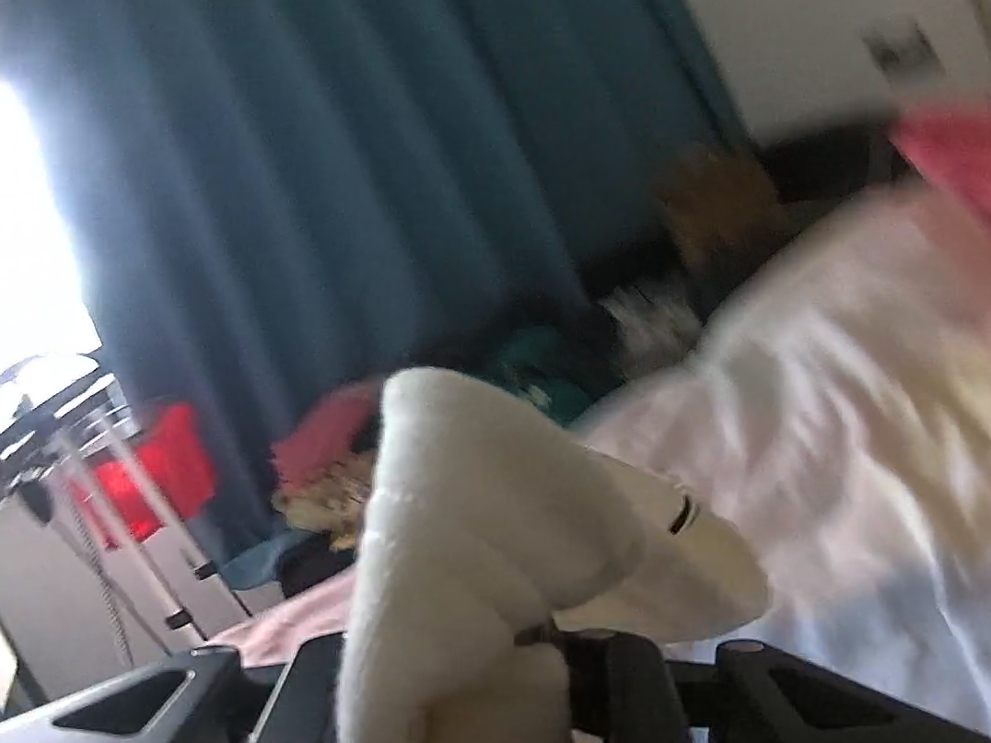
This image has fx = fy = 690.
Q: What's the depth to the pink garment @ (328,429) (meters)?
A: 1.45
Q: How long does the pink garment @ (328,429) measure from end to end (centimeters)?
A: 31
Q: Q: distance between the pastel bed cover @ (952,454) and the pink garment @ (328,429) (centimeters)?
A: 124
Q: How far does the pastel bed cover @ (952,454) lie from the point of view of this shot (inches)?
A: 15
